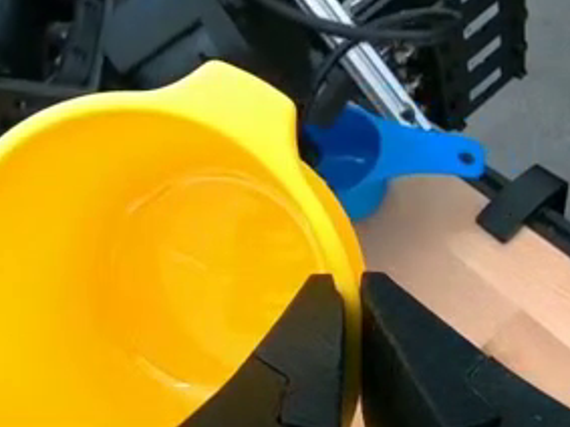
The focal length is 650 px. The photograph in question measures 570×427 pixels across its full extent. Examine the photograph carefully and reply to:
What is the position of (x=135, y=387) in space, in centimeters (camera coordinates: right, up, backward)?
(-3.2, -3.7, -13.9)

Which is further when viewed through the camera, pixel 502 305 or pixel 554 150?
pixel 554 150

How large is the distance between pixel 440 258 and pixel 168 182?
30.8cm

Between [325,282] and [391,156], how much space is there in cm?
28.9

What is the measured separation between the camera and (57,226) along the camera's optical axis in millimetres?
130

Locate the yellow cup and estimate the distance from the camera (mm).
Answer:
[125, 278], 143 mm

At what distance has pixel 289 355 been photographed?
7.6cm

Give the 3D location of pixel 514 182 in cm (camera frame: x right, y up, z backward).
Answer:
(14.9, 2.0, -42.1)

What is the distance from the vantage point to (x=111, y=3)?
28.9 cm

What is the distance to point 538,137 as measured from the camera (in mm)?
1327

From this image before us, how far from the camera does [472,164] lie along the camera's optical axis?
0.383 m

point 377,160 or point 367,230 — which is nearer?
point 377,160

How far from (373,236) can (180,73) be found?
8.65 inches

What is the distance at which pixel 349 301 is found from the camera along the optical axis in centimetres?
9.7

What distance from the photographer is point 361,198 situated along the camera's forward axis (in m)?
0.428

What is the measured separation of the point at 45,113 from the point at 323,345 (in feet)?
0.208

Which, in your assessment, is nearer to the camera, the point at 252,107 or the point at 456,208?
the point at 252,107

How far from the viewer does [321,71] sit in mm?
364
